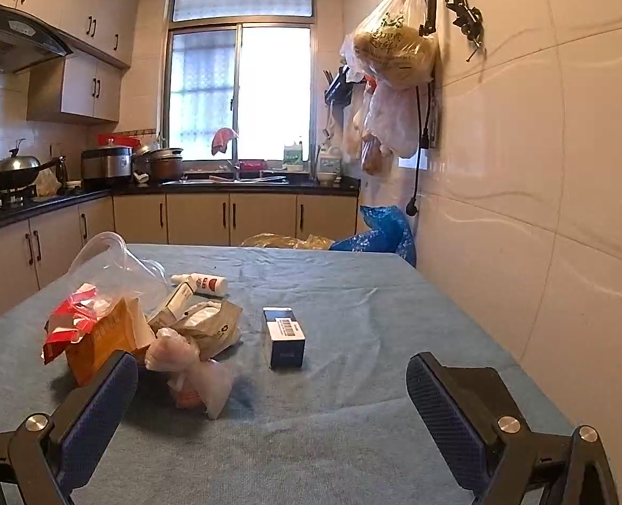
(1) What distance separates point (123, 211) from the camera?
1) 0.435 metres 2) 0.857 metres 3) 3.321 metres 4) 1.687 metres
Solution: 4)
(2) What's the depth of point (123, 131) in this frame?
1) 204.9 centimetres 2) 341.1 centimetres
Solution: 1)
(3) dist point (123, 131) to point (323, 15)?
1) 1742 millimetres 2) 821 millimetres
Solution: 1)
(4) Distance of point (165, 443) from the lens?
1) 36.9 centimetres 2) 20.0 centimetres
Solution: 2)
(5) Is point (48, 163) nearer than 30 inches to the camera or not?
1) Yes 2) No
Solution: 2)
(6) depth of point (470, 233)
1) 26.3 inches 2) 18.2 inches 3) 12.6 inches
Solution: 1)
